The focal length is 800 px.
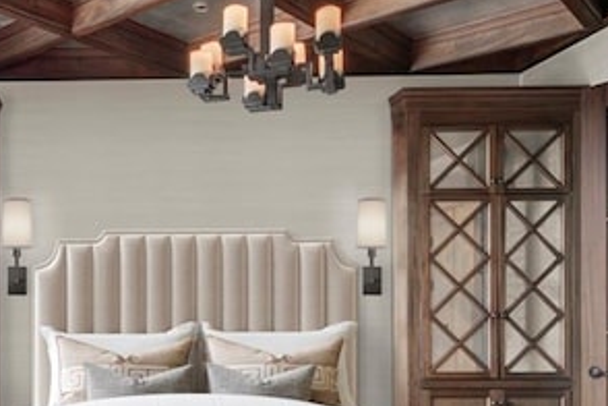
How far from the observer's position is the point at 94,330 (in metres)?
4.49

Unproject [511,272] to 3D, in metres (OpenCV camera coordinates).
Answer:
(1.19, 0.41, 4.85)

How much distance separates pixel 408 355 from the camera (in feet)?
15.3

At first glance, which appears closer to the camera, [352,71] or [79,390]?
[79,390]

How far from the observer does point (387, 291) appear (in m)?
4.99

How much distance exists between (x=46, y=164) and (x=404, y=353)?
244cm

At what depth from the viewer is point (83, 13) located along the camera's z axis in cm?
417

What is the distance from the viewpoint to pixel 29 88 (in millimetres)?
4913

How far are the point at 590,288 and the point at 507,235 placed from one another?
2.15 ft

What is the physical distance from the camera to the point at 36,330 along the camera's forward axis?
445 cm

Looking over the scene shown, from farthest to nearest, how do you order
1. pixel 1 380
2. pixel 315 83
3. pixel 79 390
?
pixel 1 380 → pixel 79 390 → pixel 315 83

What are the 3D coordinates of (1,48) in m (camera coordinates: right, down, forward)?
(-1.78, -0.91, 4.65)

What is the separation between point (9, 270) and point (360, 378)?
7.30 ft

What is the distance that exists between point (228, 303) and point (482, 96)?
1876 millimetres

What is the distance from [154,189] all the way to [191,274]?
2.06 ft

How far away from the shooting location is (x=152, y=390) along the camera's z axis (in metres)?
3.68

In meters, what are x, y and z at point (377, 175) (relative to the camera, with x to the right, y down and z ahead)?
(0.44, -0.16, 5.11)

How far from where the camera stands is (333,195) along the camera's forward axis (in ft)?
16.6

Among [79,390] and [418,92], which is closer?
[79,390]

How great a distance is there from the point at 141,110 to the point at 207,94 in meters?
2.02

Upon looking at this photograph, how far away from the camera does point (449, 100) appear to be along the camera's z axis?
16.0 ft

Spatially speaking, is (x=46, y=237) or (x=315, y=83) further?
(x=46, y=237)

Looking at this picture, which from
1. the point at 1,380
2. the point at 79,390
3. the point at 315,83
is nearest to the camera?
the point at 315,83
